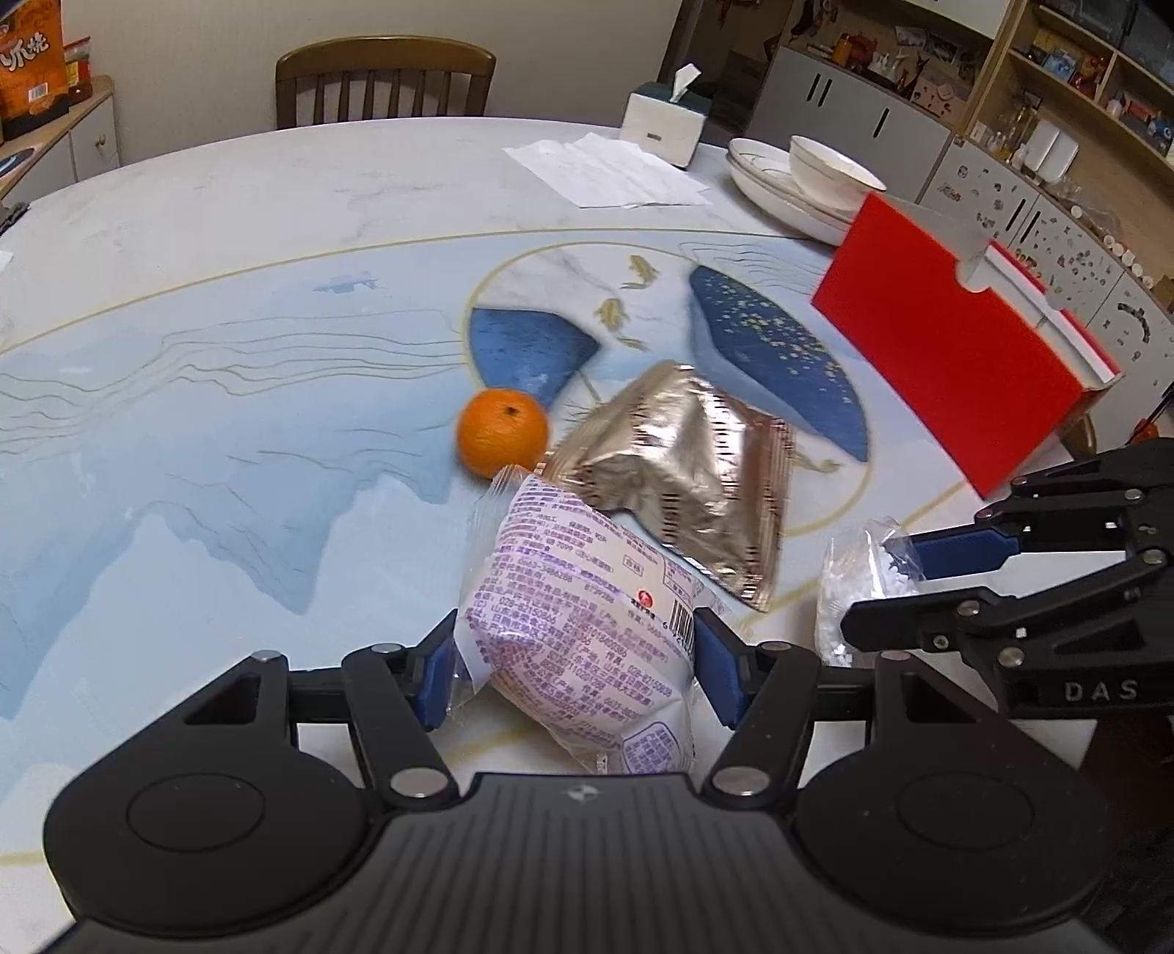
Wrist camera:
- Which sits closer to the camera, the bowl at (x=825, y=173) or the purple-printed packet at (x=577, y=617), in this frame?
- the purple-printed packet
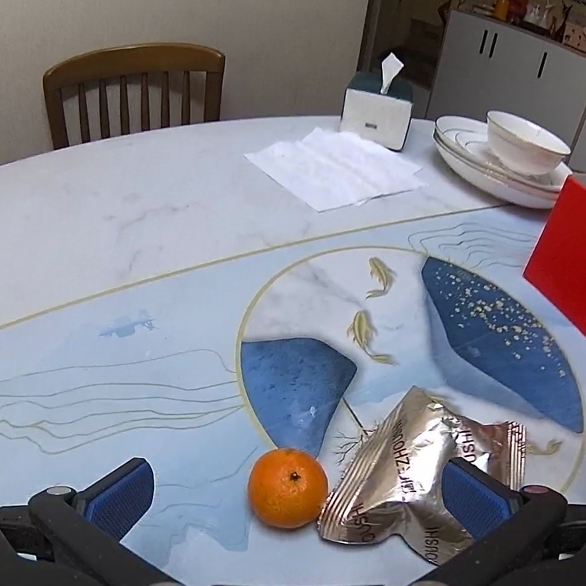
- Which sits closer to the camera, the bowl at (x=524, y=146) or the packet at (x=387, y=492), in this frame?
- the packet
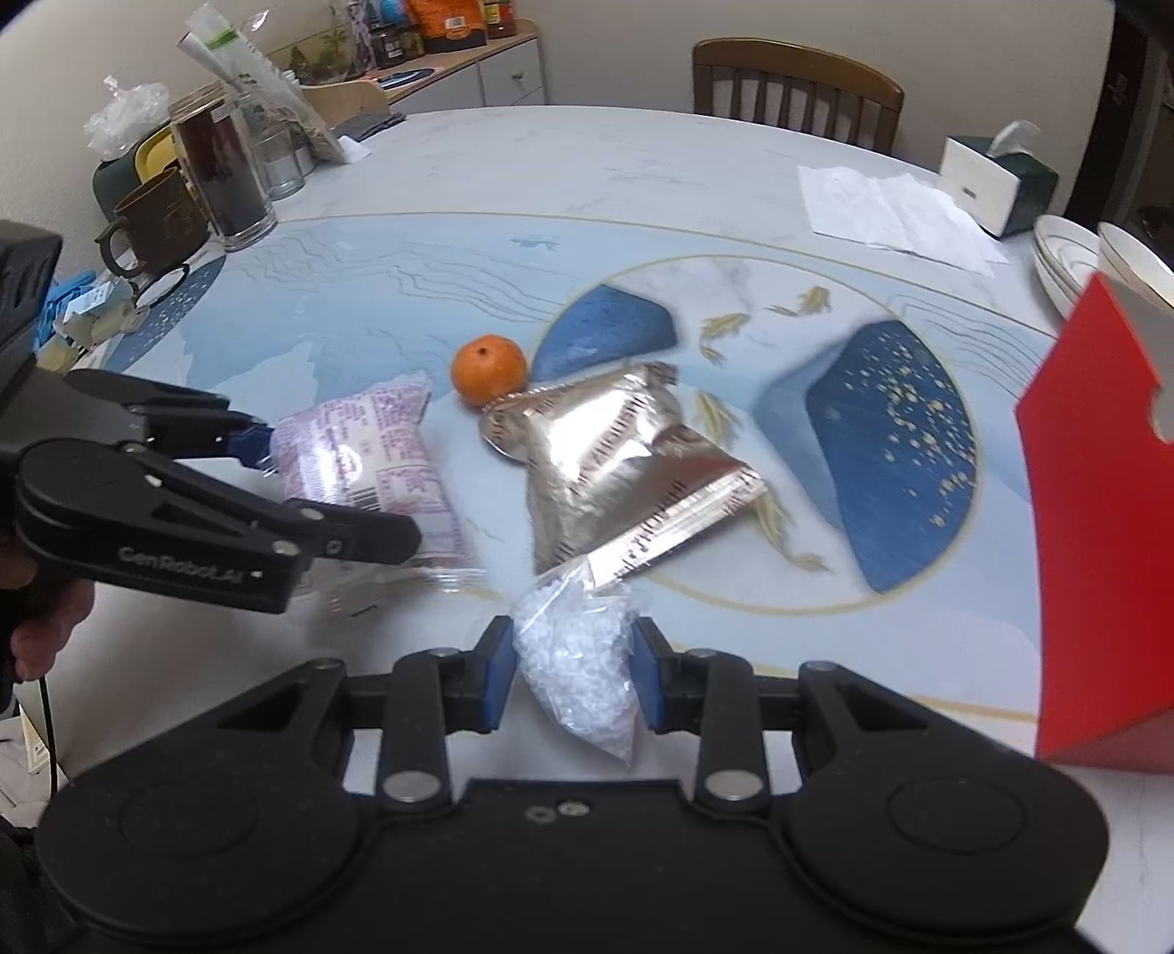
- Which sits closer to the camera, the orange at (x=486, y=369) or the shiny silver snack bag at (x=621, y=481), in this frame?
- the shiny silver snack bag
